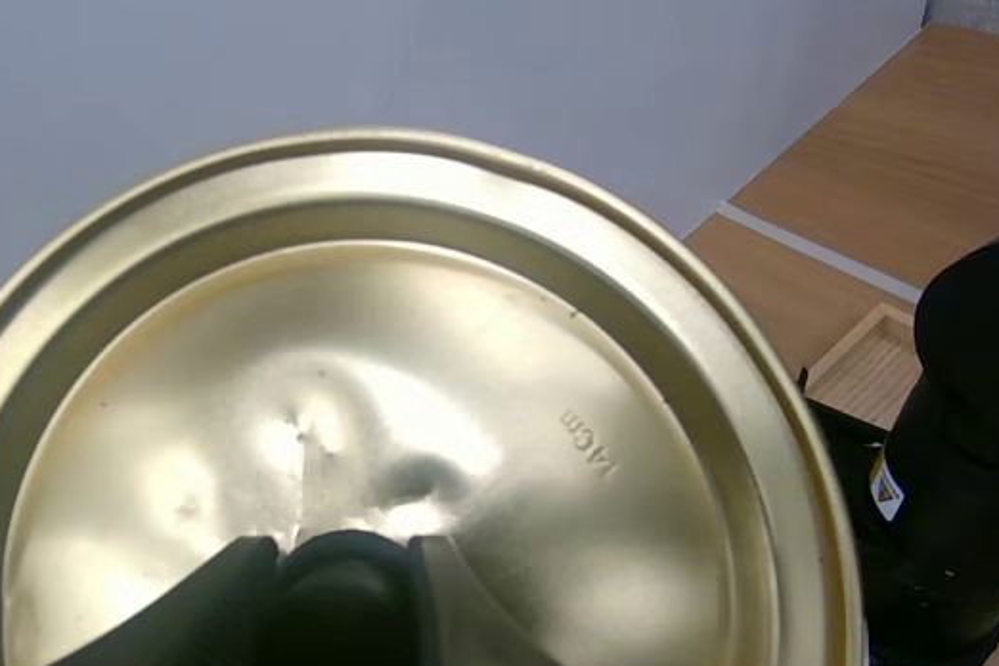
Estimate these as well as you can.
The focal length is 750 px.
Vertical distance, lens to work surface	447 millimetres
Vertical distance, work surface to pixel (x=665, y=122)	117 millimetres
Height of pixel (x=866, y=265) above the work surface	0 millimetres
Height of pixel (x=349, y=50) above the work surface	289 millimetres
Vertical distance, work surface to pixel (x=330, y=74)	286 millimetres
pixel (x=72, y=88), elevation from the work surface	342 millimetres
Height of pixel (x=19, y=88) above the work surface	352 millimetres
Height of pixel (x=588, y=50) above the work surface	204 millimetres
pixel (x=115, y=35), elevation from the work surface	349 millimetres
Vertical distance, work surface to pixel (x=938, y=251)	0 millimetres
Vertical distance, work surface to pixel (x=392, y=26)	286 millimetres
